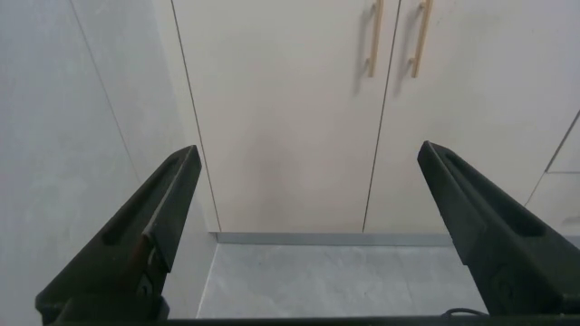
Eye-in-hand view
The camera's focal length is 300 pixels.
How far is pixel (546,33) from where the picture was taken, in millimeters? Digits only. 543
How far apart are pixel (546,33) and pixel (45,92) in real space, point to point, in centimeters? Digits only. 80.0
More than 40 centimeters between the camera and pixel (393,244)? yes
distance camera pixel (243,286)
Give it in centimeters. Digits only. 80.9
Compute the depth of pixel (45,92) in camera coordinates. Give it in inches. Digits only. 12.6
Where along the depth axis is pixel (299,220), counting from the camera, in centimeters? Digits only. 81.2
